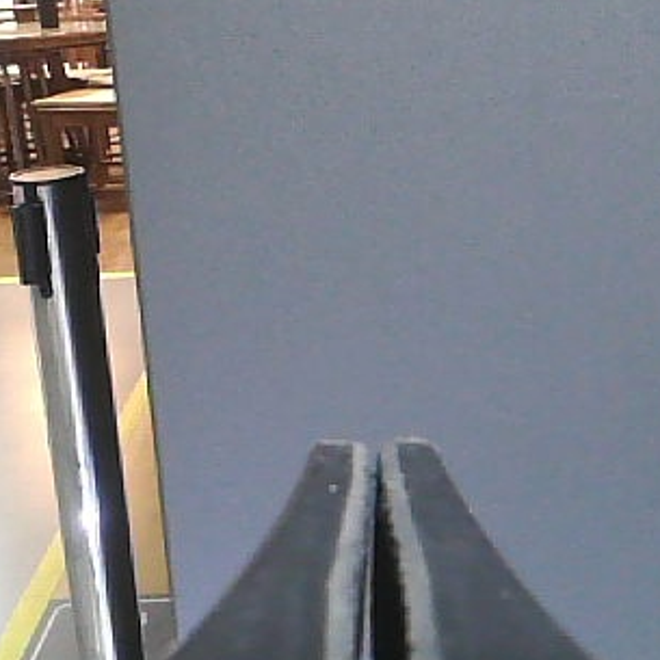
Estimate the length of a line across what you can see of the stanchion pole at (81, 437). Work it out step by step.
Physical size ≈ 5.5 cm
Edges: (51, 442), (115, 433)
Apparent size = √((115 - 51)² + (442 - 433)²) = 65 px
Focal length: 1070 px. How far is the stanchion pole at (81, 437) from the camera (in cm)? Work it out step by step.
Depth = focal length · physical size / apparent size = 1070 · 5.5 / 65 = 90.5 cm
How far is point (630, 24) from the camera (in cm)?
50.4
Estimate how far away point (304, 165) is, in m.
0.52
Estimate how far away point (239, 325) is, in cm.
54.3
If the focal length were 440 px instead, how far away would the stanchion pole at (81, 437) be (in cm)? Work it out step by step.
Depth = focal length · physical size / apparent size = 440 · 5.5 / 65 = 37.2 cm
